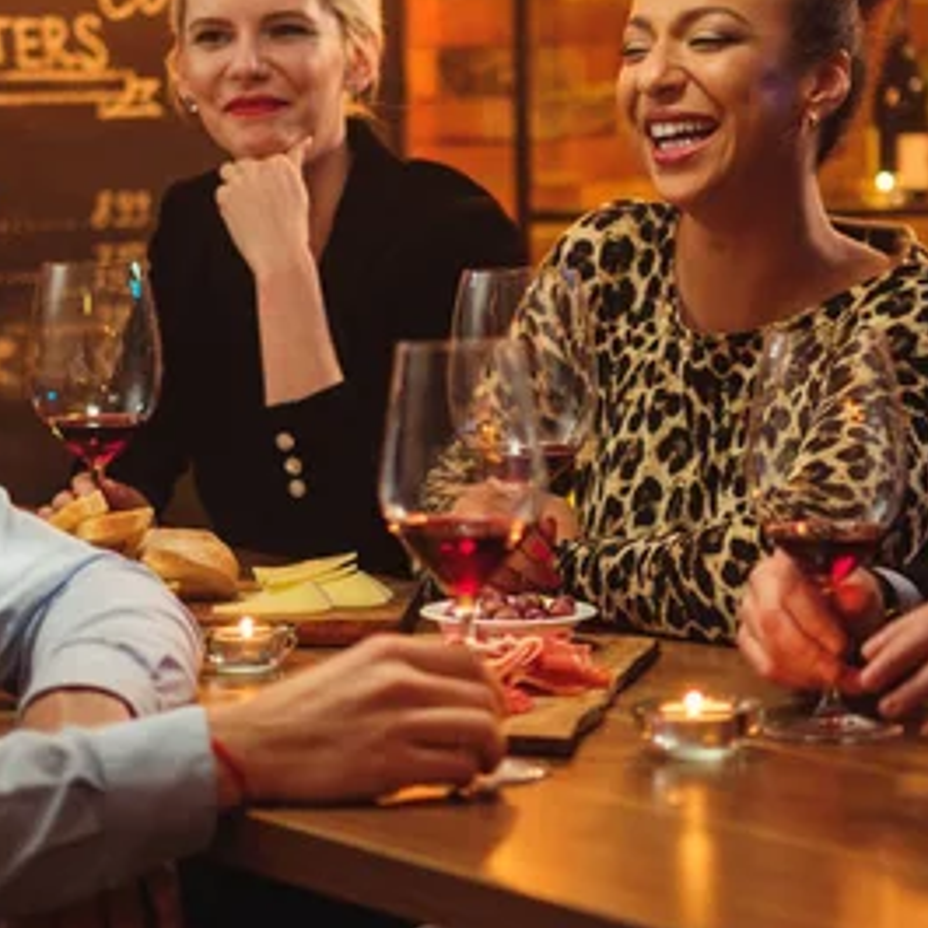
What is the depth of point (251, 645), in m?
2.215
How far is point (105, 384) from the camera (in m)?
2.600
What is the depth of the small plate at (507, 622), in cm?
230.9
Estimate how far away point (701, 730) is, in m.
1.885
